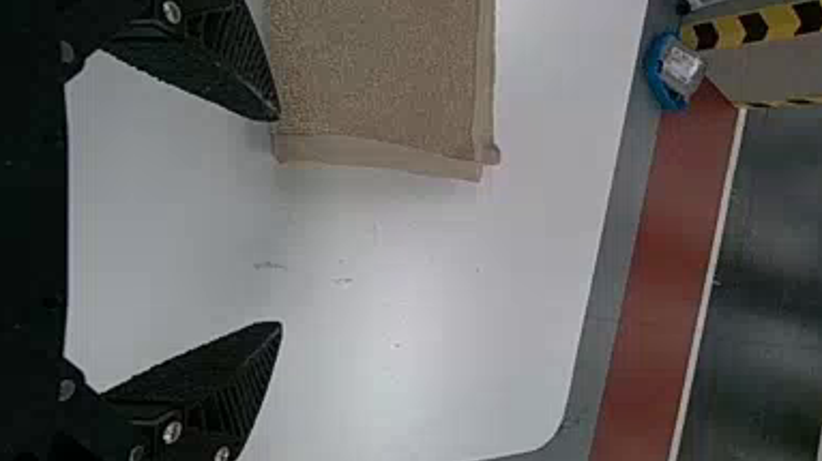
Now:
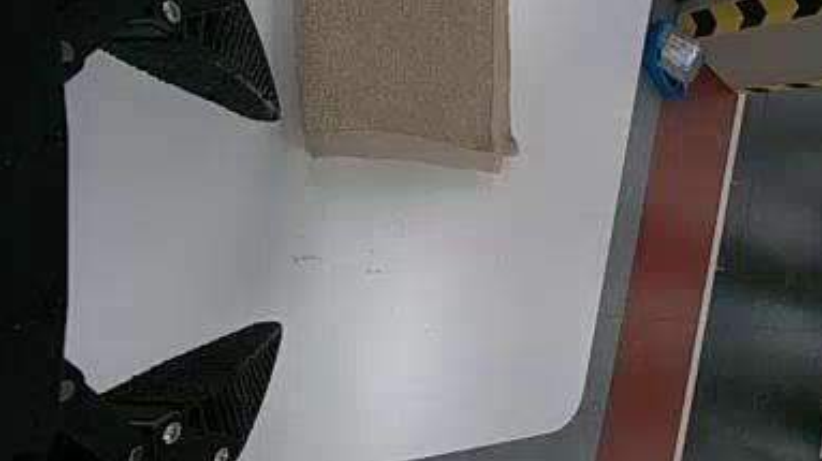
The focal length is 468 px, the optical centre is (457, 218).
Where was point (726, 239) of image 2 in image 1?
[724, 252]
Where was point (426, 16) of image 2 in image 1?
[405, 17]
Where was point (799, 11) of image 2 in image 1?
[801, 28]
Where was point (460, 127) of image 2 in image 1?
[439, 133]
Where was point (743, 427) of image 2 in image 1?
[737, 443]
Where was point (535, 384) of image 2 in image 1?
[514, 401]
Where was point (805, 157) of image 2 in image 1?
[805, 173]
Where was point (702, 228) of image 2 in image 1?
[700, 241]
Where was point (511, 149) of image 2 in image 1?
[493, 157]
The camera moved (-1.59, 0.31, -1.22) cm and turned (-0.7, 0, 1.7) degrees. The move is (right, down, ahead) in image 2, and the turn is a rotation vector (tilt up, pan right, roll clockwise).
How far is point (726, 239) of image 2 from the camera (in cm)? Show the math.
Same point in image 1: (724, 252)
Lens distortion: small
With the camera's turn undone = (724, 252) rotated by (0.7, 0, -1.7) degrees = (725, 238)
Shift in x = 725 - 726 = -1 px, too small to triangulate
Estimated depth ≈ 275.0 cm
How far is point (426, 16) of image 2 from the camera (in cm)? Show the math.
Same point in image 1: (405, 17)
Lens distortion: small
With the camera's turn undone = (405, 17) rotated by (0.7, 0, -1.7) degrees = (399, 12)
Shift in x = 399 - 426 = -27 px
Pixels from centre = 399 - 457 = -58 px
Depth = (focal length · move right - pixels from centre · move ahead) / shift = (468 · (-1.59) - (-58) · (-1.22)) / (-27) = (-744.12 - 70.76) / (-27) = -814.88 / (-27) = 30.2 cm
